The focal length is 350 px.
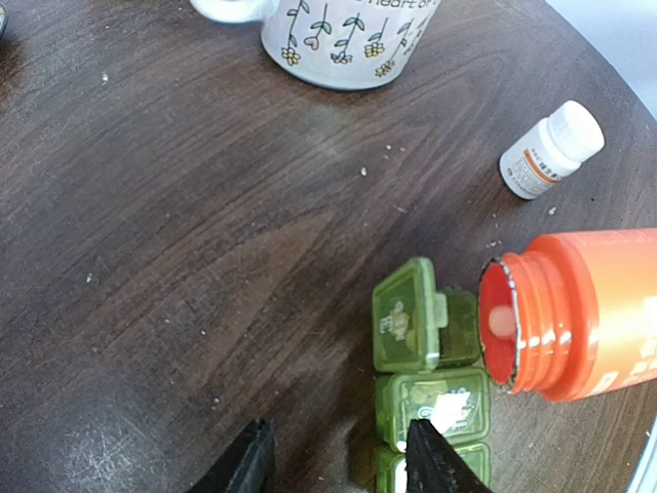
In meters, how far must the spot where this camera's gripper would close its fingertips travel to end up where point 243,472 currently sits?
0.035

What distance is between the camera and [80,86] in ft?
0.453

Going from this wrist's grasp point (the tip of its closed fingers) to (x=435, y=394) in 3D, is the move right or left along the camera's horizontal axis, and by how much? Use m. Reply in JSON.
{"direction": "right", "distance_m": 0.033}

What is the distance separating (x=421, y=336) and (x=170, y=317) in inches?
3.66

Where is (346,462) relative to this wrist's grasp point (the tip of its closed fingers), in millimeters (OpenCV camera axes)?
(2, 27, 25)

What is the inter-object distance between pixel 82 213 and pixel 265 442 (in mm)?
120

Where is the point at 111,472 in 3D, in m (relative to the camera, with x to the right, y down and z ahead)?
(-0.087, 0.083, 0.095)

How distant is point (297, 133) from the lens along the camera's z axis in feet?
0.517

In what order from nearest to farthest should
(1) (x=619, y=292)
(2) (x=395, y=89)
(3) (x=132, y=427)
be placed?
(1) (x=619, y=292), (3) (x=132, y=427), (2) (x=395, y=89)

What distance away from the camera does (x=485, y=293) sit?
96mm

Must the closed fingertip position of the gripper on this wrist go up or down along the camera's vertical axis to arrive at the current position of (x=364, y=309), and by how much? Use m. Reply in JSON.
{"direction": "up", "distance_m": 0.032}

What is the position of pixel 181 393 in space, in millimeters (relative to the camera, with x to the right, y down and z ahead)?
(-58, 51, 112)

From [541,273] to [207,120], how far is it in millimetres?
151

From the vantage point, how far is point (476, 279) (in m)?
0.156

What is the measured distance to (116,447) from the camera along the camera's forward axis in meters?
0.099

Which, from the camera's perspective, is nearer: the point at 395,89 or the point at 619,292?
the point at 619,292

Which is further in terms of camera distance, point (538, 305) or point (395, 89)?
point (395, 89)

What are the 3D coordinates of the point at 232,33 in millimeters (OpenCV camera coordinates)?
(-63, -133, 170)

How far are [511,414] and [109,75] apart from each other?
273mm

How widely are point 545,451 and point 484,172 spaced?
0.512 feet

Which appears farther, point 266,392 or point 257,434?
point 266,392

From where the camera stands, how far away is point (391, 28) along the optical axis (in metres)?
0.129

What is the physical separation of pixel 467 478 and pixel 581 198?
21.8 centimetres

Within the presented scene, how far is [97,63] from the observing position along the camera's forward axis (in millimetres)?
145

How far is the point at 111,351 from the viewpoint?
0.110m

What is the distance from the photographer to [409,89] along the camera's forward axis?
0.185 meters

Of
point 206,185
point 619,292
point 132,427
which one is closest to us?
point 619,292
